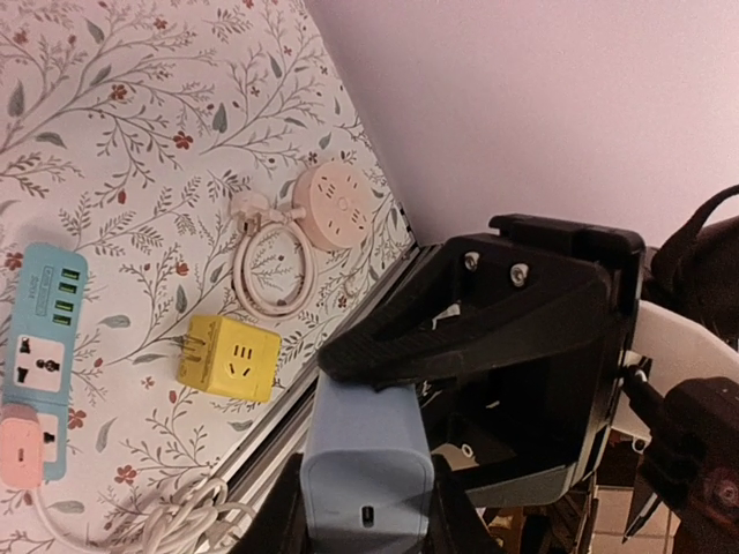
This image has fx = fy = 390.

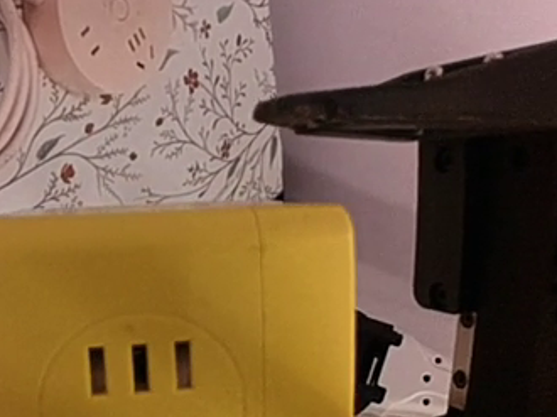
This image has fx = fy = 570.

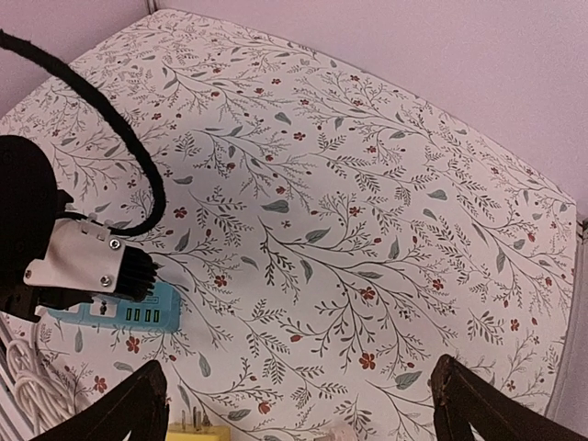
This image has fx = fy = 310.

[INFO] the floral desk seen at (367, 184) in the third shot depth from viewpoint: 0.41 m
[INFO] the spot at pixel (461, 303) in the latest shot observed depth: 0.33 m
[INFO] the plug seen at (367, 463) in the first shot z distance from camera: 0.07 m
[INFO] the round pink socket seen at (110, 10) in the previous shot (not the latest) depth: 0.30 m
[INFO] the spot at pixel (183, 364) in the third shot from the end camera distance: 0.29 m
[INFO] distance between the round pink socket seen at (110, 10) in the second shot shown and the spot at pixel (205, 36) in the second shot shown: 0.15 m
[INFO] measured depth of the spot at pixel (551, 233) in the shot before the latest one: 0.14 m
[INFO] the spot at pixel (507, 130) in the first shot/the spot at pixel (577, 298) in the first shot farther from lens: The spot at pixel (507, 130) in the first shot
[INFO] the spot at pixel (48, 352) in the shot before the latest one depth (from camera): 0.07 m
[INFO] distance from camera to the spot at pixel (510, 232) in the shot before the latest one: 0.15 m
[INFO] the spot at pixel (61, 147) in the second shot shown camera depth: 0.31 m
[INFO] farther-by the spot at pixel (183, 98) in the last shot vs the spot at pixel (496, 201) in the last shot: 0.07 m
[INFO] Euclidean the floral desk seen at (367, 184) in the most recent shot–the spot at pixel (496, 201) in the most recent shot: 0.21 m
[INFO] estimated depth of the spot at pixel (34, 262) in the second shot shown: 0.07 m
